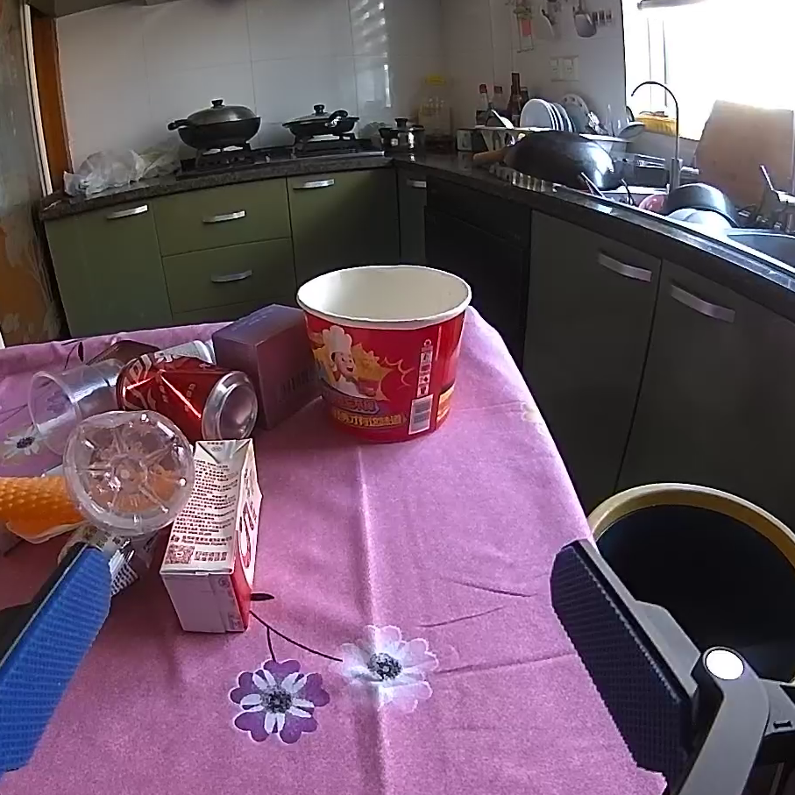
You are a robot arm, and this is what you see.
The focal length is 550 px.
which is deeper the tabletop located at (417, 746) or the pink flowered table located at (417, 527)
the pink flowered table
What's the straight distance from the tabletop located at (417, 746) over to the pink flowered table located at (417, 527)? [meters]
~0.149 m
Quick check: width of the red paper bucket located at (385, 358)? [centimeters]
~10.9 cm
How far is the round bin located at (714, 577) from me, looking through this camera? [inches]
~14.7 in
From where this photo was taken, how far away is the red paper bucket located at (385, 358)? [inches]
~14.8 in
